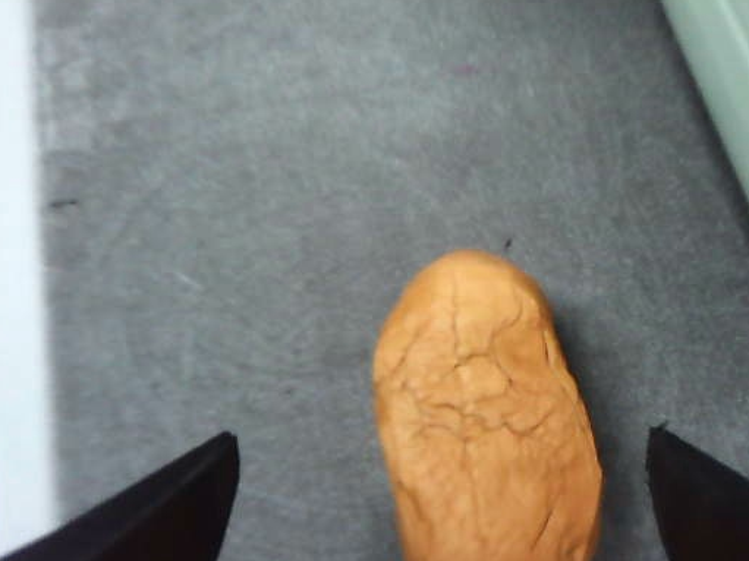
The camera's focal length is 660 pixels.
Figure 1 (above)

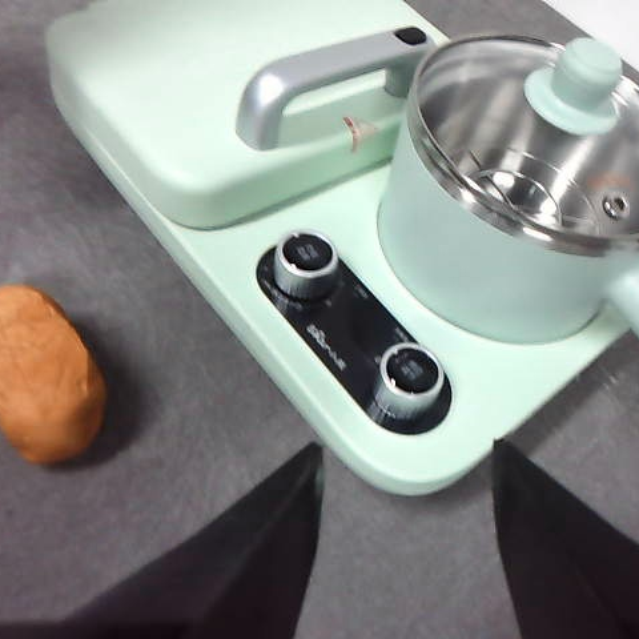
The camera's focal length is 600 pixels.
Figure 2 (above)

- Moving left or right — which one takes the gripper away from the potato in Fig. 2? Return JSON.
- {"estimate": "right"}
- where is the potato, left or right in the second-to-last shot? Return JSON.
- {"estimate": "right"}
